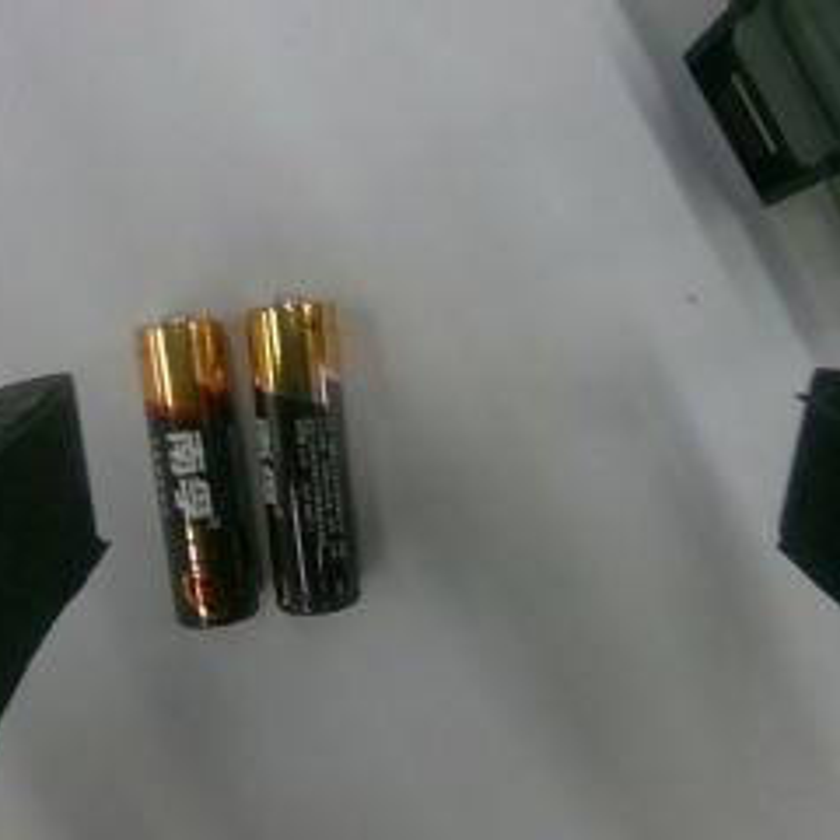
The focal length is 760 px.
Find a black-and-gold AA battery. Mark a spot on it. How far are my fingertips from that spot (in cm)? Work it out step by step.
Where the fingertips would meet: pixel (440, 464), depth ≈ 11.2 cm
Black-and-gold AA battery: pixel (292, 327), depth ≈ 11.8 cm
Ahead = object depth − fingertip depth = 11.8 − 11.2 = 0.6 cm
Right of the fingertips ≈ -2.2 cm
Down from the fingertips ≈ -2.1 cm
Straight-line distance = √(ahead² + right² + down²) = √(0.6² + (-2.2)² + (-2.1)²) = 3.1 cm
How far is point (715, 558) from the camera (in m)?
0.127
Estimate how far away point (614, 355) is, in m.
0.125
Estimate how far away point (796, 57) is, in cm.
9.2
